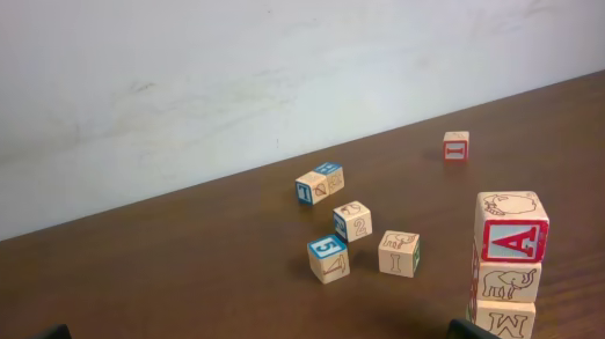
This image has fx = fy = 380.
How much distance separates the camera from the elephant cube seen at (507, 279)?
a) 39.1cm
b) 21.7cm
b) 21.7cm
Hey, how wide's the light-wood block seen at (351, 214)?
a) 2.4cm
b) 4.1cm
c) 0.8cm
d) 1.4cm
b) 4.1cm
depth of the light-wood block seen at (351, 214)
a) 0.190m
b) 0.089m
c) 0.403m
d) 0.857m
c) 0.403m
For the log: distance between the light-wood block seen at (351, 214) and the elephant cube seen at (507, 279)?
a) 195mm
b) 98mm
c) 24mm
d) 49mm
a) 195mm
